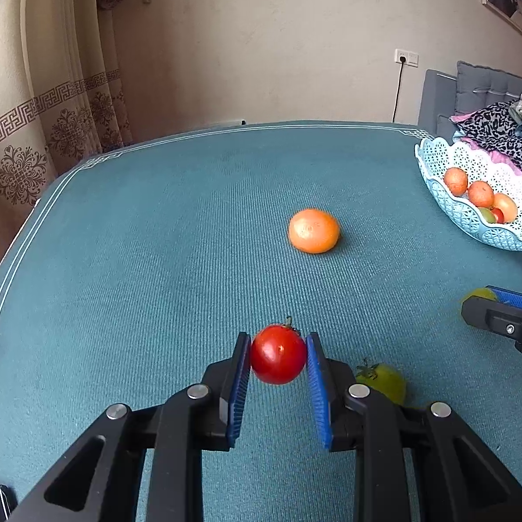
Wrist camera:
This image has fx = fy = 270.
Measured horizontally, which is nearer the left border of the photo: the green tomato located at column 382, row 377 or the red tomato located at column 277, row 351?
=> the red tomato
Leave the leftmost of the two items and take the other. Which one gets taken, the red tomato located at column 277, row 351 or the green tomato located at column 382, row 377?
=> the green tomato
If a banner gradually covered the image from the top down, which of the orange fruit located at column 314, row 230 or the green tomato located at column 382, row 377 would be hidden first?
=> the orange fruit
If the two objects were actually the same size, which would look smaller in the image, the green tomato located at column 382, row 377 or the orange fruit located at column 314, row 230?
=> the orange fruit
